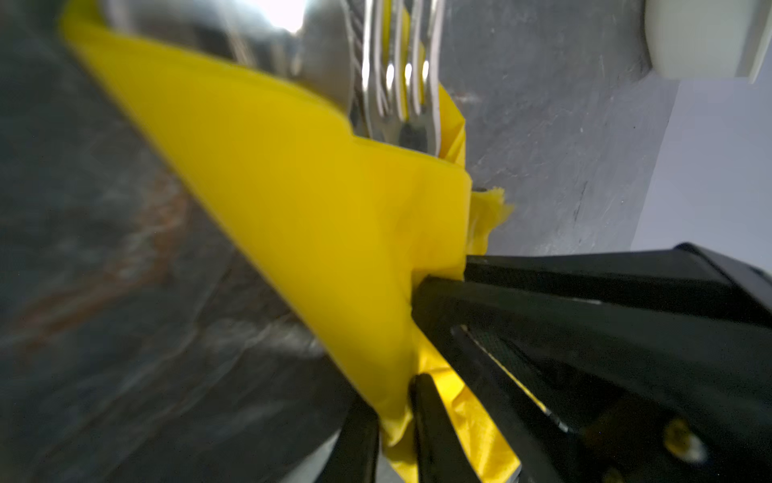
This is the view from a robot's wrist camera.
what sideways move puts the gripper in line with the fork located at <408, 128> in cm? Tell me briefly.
Close to 0.6 cm to the right.
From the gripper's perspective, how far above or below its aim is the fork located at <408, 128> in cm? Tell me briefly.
You need 7.9 cm up.
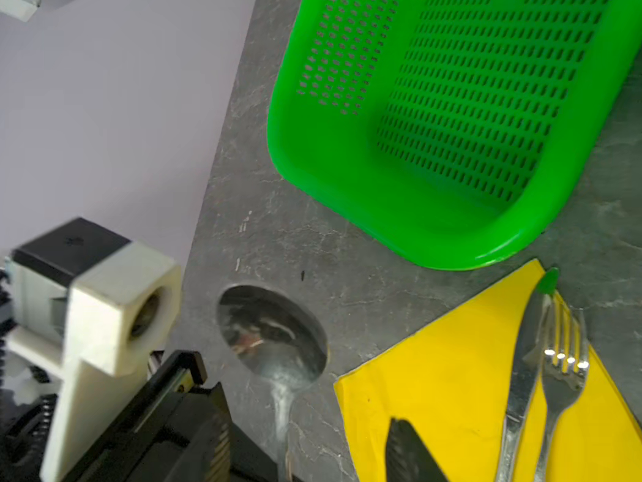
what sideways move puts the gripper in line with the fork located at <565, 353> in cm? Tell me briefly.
Close to 15.7 cm to the right.
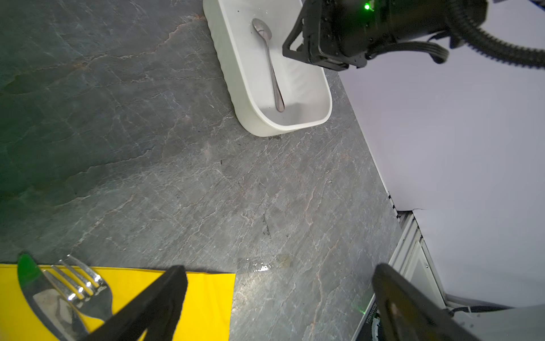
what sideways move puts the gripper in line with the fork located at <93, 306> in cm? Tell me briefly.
Close to 15.8 cm to the left.
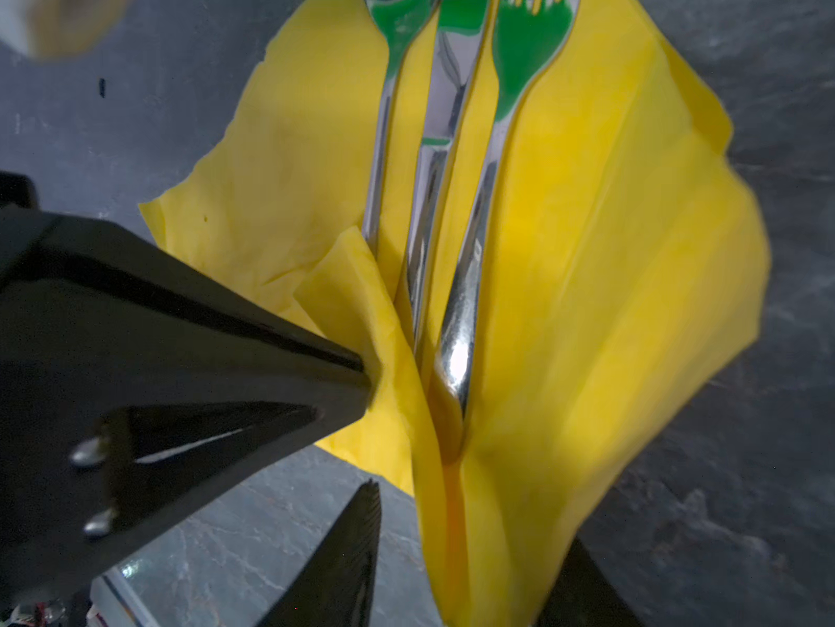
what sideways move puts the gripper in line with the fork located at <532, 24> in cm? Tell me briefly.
Close to 2.5 cm to the right.
